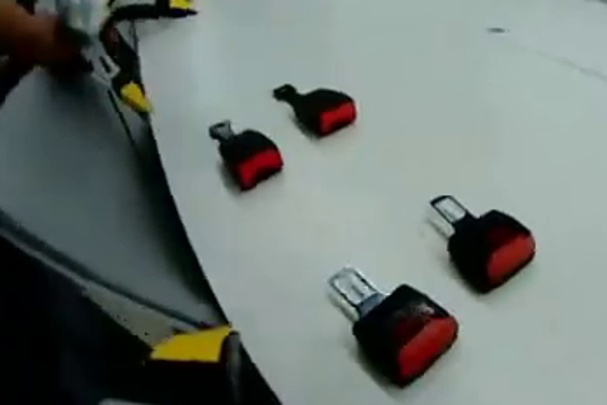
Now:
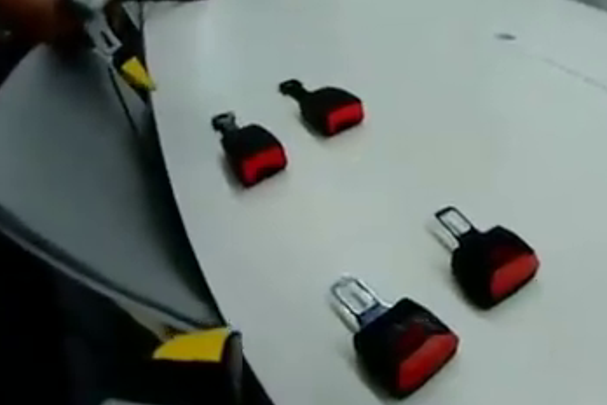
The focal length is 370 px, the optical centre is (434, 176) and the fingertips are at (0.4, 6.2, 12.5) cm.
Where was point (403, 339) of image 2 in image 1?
[403, 325]
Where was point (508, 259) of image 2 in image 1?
[504, 241]
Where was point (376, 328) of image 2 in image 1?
[375, 317]
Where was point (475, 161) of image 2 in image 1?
[468, 152]
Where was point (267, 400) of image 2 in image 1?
[268, 392]
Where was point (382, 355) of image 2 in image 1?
[383, 343]
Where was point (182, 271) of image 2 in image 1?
[183, 274]
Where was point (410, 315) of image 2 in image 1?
[409, 301]
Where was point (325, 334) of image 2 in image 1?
[325, 325]
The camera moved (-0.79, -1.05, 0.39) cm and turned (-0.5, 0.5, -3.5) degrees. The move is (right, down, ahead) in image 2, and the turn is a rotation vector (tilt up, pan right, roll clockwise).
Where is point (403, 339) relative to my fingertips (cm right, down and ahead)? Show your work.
In image 1: (403, 325)
Lens distortion: too large to triangulate
Estimated depth ≈ 19.4 cm
Right of the camera ≈ -1.7 cm
Down from the camera ≈ 9.2 cm
From the fingertips = (right, down, depth) - fingertips = (-1.7, 9.2, 19.4) - (0.4, 6.2, 12.5) = (-2.1, 3.0, 6.9) cm
Between the fingers? no
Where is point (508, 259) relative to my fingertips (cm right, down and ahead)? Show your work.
In image 1: (504, 241)
Lens distortion: small
Corrected for the turn = (504, 241) rotated by (0.5, -0.5, 3.5) degrees = (497, 242)
Parallax in y = 242 - 259 = -17 px
Pixels from centre = 242 - 176 = 66 px
Depth = (focal length * move down - pixels from centre * move ahead) / parallax = (370 * (-1.05) - 66 * 0.39) / (-17) = (-388.5 - 25.74) / (-17) = -414.24 / (-17) = 24.4 cm
Right of the camera ≈ 5.0 cm
Down from the camera ≈ 5.6 cm
From the fingertips = (right, down, depth) - fingertips = (5.0, 5.6, 24.4) - (0.4, 6.2, 12.5) = (4.6, -0.6, 11.9) cm
Between the fingers? no
